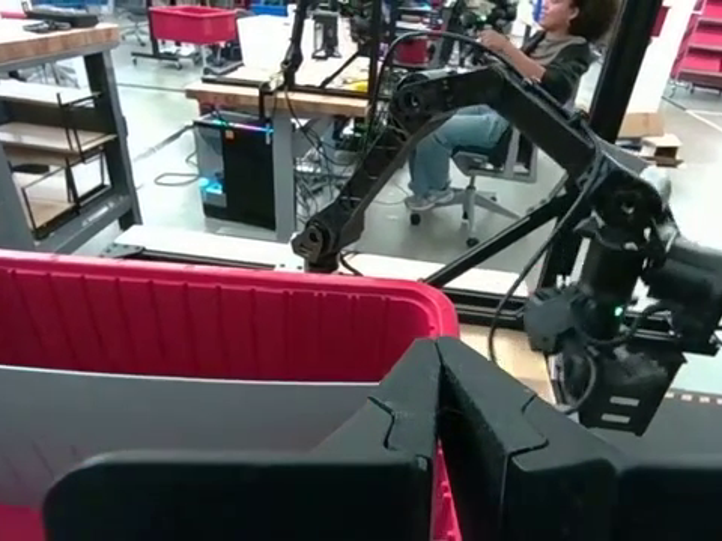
(1) What's the depth to the spot at pixel column 104, row 507? A rough figure will do.
Solution: 4 cm
(2) Tell me the distance from the viewpoint to the spot at pixel column 167, row 208. A rough figure will do.
Solution: 278 cm
(3) What is the depth separation between the spot at pixel column 707, row 508 and the spot at pixel column 673, row 350, the farther of the two? A rough figure will do.
Solution: 69 cm
(4) Using depth, how far is the spot at pixel column 167, row 208 from the spot at pixel column 673, row 350? A rough figure will do.
Solution: 262 cm
